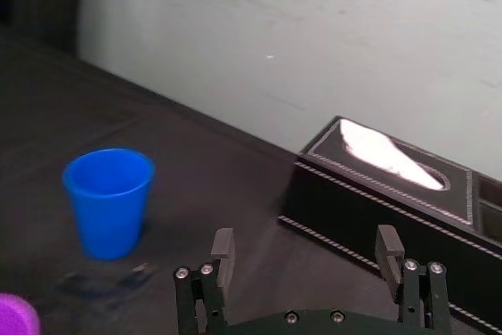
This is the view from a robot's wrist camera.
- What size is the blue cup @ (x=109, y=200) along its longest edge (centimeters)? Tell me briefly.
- It comes to about 9.3cm.
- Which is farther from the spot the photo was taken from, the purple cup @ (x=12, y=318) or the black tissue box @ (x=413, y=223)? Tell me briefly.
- The black tissue box is the more distant one.
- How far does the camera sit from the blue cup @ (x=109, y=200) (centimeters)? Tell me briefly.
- Approximately 26.3cm.
